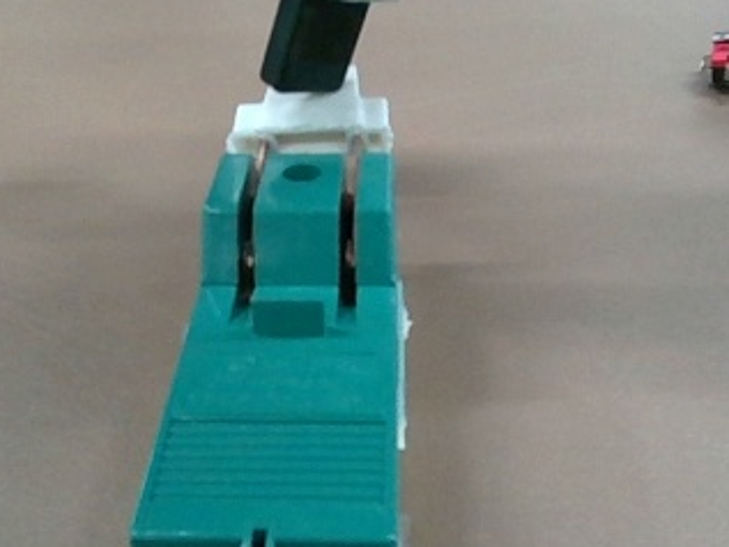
How far away from the viewer does the surface at (366, 302) sit, in cm?
~18.5 cm
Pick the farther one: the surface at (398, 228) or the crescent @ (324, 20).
not found
Locate the load switch with one point.
(277, 426)
